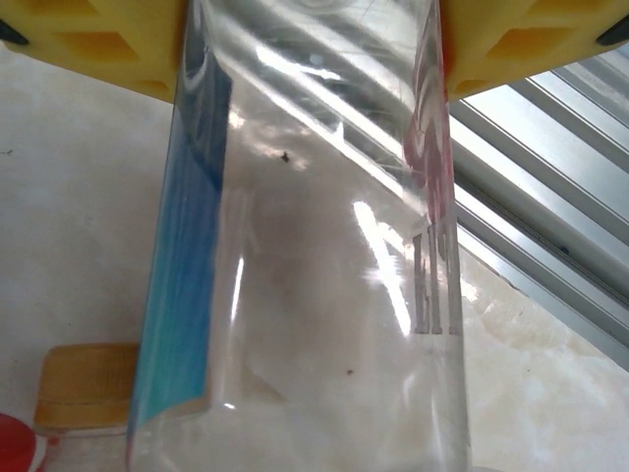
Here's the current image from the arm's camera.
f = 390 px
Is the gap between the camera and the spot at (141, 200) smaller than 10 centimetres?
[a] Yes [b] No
b

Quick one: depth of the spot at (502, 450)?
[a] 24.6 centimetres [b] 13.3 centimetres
b

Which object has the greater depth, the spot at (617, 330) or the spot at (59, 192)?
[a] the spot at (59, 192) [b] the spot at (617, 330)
b

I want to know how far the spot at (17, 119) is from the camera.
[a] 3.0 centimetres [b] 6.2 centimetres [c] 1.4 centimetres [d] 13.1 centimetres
d

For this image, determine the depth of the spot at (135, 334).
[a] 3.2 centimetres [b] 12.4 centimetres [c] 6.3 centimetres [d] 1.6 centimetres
b

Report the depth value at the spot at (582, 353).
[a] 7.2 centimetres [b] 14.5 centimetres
b

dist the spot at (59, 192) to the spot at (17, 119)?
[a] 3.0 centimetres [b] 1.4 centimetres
a

